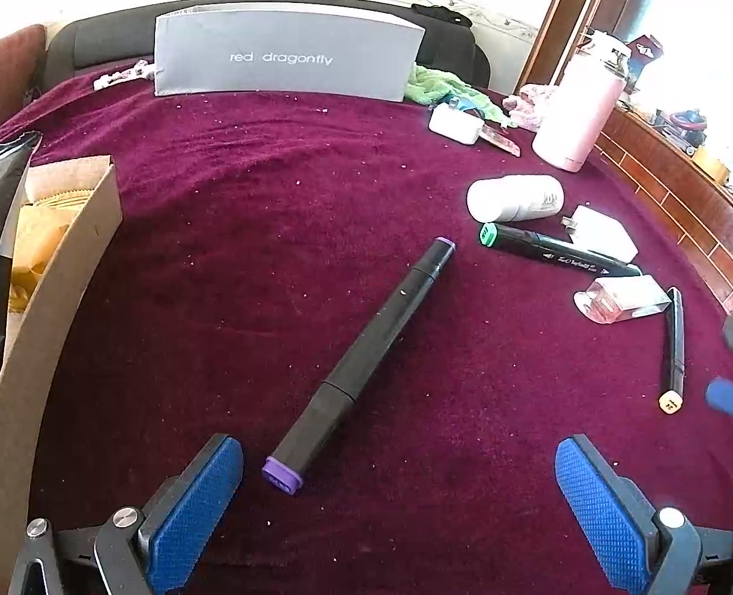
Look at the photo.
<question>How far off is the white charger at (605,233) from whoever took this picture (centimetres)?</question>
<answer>The white charger at (605,233) sits about 23.7 centimetres away.</answer>
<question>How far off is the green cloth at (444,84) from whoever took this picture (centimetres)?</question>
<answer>It's roughly 43.5 centimetres from the lens.</answer>
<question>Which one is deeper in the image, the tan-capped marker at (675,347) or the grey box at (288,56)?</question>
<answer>The grey box is deeper.</answer>
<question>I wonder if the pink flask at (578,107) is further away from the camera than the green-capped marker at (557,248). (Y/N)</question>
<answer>Y.</answer>
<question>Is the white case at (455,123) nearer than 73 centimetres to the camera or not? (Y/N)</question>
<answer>Y.</answer>
